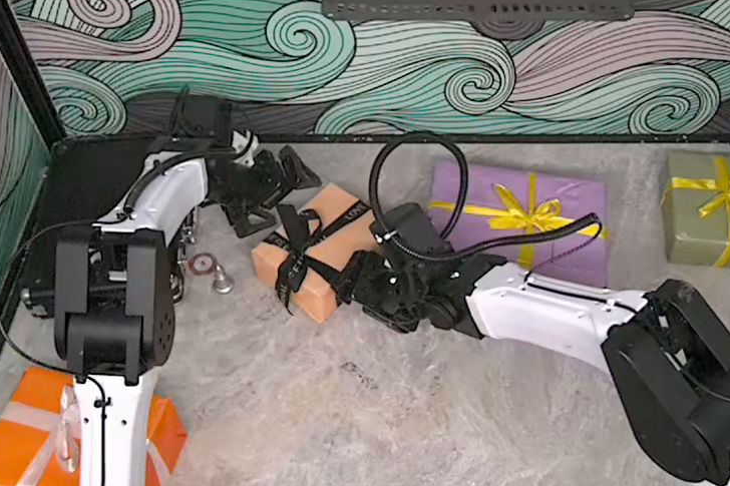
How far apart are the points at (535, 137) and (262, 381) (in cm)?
63.9
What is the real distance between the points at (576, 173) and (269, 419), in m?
0.631
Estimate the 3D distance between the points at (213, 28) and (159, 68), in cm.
11.4
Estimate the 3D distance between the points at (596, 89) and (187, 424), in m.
0.819
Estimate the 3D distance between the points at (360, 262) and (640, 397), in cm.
40.6
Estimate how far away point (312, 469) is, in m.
0.878
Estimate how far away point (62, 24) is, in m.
1.114
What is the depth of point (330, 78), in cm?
118.9
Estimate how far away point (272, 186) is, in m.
0.973
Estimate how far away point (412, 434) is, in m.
0.907
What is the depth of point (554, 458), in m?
0.888
